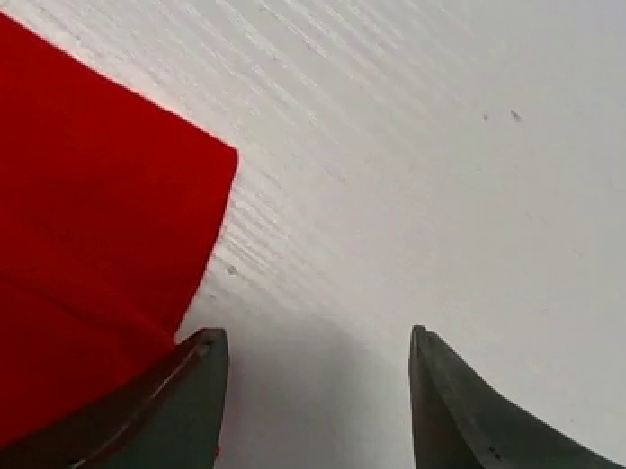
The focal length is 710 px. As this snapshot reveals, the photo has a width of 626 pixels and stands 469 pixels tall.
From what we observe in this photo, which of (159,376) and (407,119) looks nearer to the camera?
(159,376)

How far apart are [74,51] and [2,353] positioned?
75 millimetres

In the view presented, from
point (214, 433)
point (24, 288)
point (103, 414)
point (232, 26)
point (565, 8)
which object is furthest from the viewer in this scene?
point (565, 8)

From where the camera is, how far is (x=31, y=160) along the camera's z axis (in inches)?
6.42

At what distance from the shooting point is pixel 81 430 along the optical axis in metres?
0.091

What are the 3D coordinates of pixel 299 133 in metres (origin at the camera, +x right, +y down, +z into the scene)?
(-0.003, -0.027, 0.192)

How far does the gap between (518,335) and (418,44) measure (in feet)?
0.296

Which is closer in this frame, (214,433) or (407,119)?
(214,433)

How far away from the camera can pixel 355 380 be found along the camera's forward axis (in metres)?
0.193

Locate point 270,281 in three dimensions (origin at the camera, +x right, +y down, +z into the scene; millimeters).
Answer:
(-11, 13, 188)

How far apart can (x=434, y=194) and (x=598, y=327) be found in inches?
2.72

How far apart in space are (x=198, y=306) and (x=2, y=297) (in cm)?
4.6

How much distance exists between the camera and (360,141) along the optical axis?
7.73 inches

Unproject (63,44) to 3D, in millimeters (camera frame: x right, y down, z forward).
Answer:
(-61, -46, 177)

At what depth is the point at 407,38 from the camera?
0.201m

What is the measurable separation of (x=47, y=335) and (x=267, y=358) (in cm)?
5.5

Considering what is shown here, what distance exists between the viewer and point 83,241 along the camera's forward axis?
0.545ft

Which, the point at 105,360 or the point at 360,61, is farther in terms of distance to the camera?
the point at 360,61

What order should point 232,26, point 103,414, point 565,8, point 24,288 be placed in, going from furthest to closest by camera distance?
1. point 565,8
2. point 232,26
3. point 24,288
4. point 103,414

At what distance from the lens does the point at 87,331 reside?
16.8 centimetres

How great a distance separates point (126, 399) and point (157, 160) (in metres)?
0.082

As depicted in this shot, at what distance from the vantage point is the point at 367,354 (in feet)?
0.637

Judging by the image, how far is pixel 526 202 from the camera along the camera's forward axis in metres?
0.210
